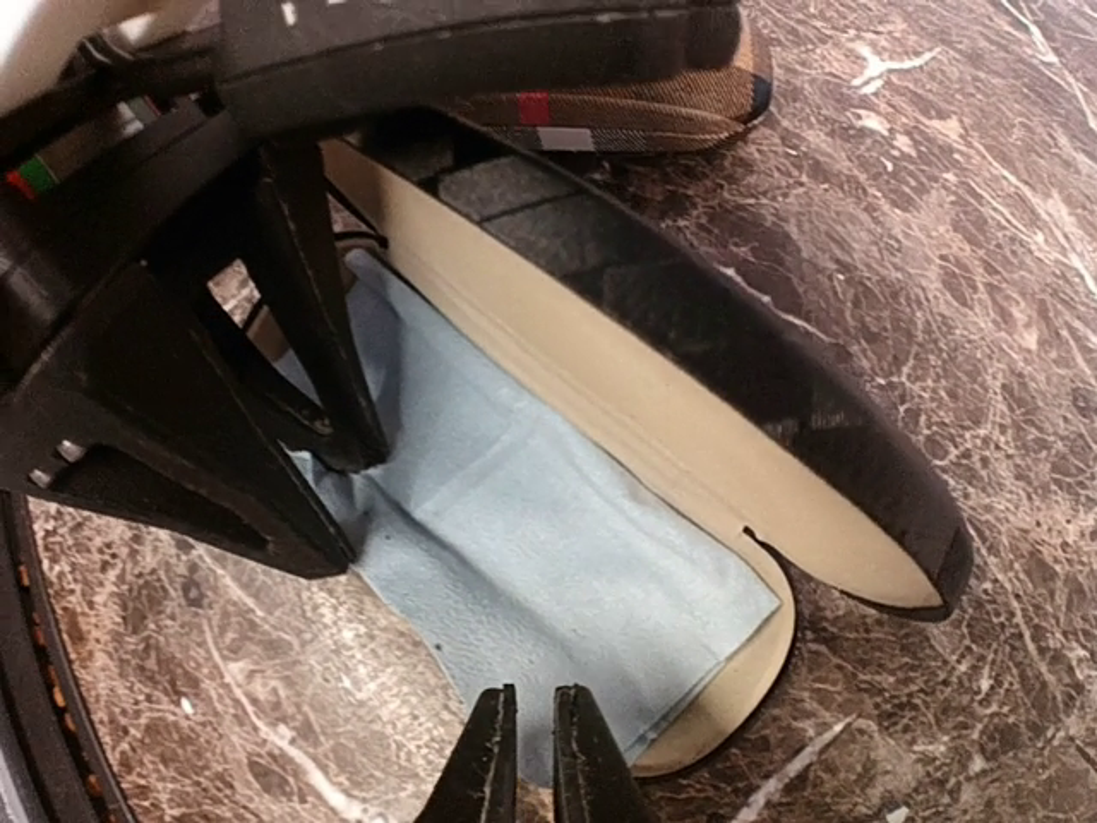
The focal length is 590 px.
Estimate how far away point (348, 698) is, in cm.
12.7
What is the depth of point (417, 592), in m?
0.130
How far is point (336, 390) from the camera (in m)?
0.118
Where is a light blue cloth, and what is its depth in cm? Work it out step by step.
Pixel: (542, 573)
Edges: (408, 619), (567, 426)
Size in pixels = √((567 − 408)² + (619 − 426)²) = 250 px
Physical size ≈ 5.8 cm
Distance from the camera = focal length × physical size / size in pixels = 590 × 5.8 / 250 = 13.7 cm
